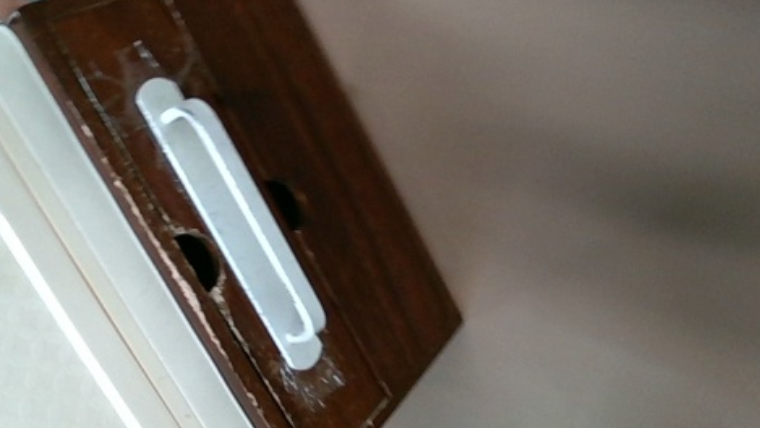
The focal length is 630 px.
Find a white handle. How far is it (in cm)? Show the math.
Location: (193, 138)
Edge pixels: (157, 77), (319, 354)
Size in the image = √((319 - 157)² + (354 - 77)²) = 321 px
Physical size ≈ 20.4 cm
Distance from the camera = focal length × physical size / size in the image = 630 × 20.4 / 321 = 40.0 cm
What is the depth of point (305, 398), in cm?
41.3
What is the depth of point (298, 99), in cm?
45.7
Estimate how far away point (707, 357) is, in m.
0.42
